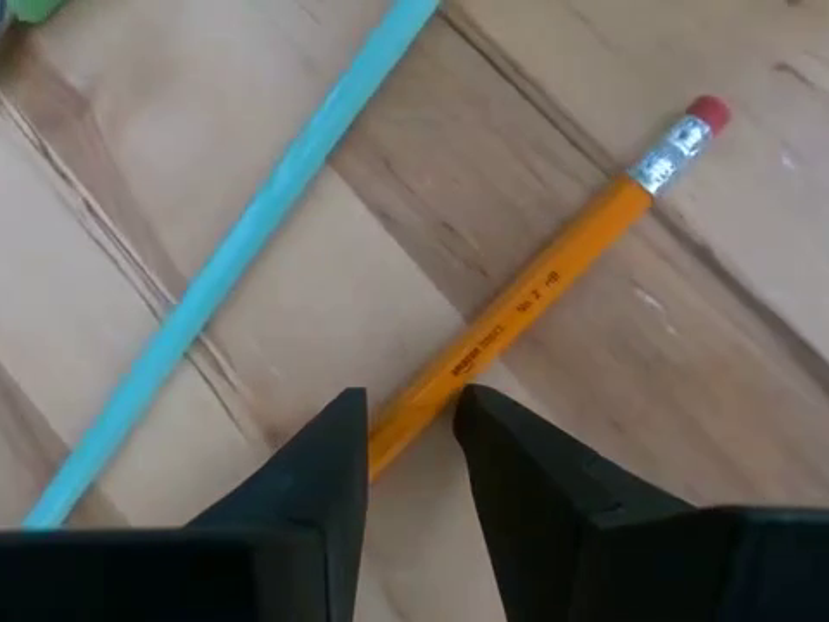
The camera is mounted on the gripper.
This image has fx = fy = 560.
**With left and right reversed by mistake, which of the light blue pencil at (389,42) or the orange pencil at (619,206) would be picked as 'the one on the right'?**
the light blue pencil

**Which side of the light blue pencil at (389,42) needs a block so the orange pencil at (619,206) can't slide sideways into it, right or left, from the camera's view?**
right

